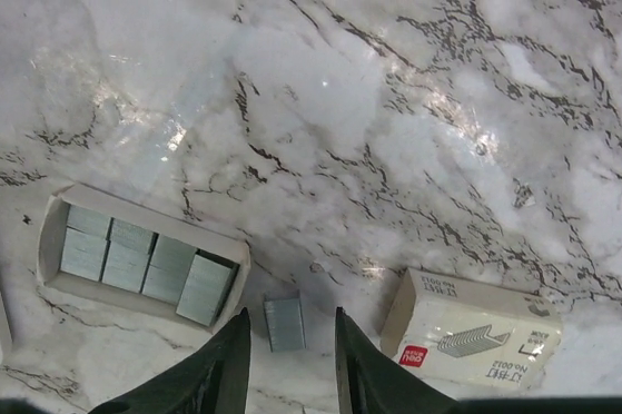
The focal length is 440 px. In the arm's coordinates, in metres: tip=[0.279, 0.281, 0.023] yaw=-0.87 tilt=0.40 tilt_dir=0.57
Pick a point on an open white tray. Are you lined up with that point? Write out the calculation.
Open white tray: at (55, 281)
Where the gripper would land: (292, 321)
Offset right in the picture ~ -0.075 m
Offset up in the picture ~ 0.020 m
Picture right, in the arm's axes = (cos(yaw), sin(yaw)) = (cos(-0.87), sin(-0.87)) = (0.645, -0.764)
Picture up, in the arm's axes = (-sin(yaw), cos(yaw)) = (0.764, 0.645)
Move = offset right * picture right + offset up * picture up = -0.075 * (0.645, -0.764) + 0.020 * (0.764, 0.645) = (-0.033, 0.070) m
New position = tip + move = (0.279, 0.281) + (-0.033, 0.070) = (0.246, 0.351) m
Distance to move = sqrt((-0.033)**2 + 0.070**2) = 0.077 m
Lined up (within 0.02 m)? 0.077 >= 0.02, so no
